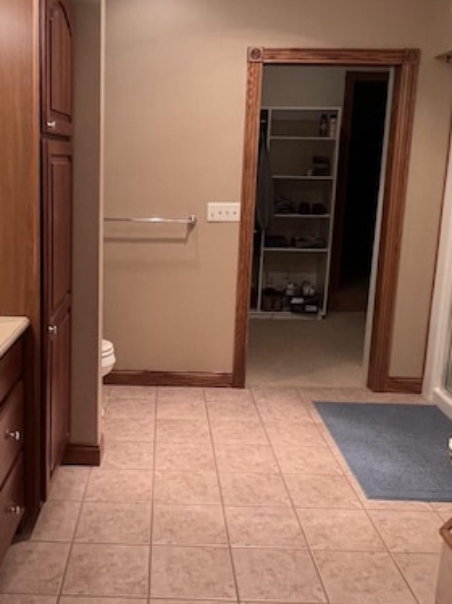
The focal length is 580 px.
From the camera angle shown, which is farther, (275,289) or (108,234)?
(275,289)

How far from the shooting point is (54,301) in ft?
7.28

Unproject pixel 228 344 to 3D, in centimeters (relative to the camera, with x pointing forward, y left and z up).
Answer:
(378, 1, -27)

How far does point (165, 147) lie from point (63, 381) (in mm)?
1649

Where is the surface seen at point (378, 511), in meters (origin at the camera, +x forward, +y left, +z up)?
(2.64, -0.63, -0.89)

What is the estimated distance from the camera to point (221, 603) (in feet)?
6.54

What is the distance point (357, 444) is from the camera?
323 centimetres

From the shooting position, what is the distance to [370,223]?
6.48 m

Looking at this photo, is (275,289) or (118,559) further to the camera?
(275,289)

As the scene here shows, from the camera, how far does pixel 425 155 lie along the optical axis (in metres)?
3.69

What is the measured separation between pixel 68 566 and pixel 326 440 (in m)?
1.63

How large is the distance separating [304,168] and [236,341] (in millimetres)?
2685

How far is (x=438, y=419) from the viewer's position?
12.0 feet

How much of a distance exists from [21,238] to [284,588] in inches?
59.6

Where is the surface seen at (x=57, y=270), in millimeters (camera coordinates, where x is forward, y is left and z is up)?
(2251, 679, 127)

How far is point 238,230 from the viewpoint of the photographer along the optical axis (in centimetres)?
363

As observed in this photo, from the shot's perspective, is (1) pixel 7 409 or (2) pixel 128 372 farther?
(2) pixel 128 372

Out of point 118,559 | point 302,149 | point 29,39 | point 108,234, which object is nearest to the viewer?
point 29,39

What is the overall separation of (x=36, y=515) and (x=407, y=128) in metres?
2.97

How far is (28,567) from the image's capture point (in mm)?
2046

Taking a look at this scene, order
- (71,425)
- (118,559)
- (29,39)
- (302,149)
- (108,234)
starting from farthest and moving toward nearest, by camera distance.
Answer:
(302,149), (108,234), (71,425), (118,559), (29,39)

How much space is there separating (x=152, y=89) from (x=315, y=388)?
218 centimetres

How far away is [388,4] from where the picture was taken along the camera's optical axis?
3.44 meters
